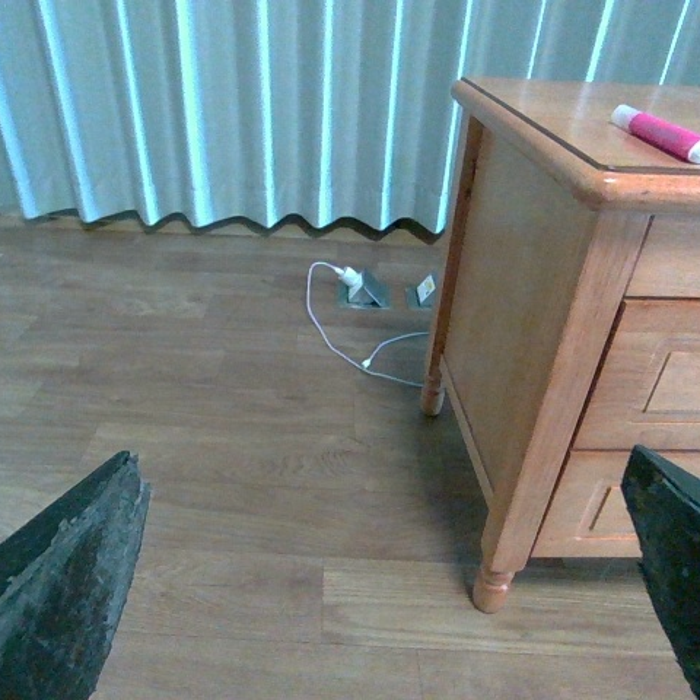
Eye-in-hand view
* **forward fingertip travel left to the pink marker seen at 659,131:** 361 millimetres.
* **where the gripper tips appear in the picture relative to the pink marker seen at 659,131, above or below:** Below.
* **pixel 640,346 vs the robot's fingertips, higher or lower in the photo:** Higher.
